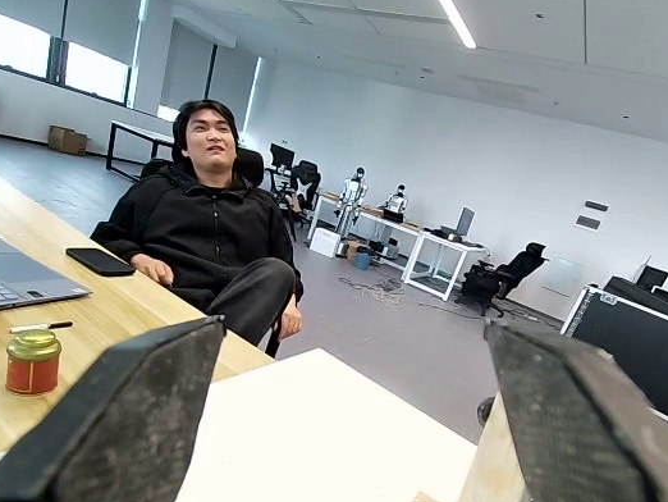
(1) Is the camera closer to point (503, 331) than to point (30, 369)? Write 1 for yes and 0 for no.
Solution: 1
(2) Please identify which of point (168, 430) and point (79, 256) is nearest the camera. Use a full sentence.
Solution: Between point (168, 430) and point (79, 256), the one closer to the camera is point (168, 430).
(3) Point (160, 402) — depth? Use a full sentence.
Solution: By my estimate, point (160, 402) is 6.8 centimeters from the camera.
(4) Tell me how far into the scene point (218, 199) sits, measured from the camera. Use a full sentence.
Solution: Point (218, 199) has a depth from the camera of 113.8 centimeters.
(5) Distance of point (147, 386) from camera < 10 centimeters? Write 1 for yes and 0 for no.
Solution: 1
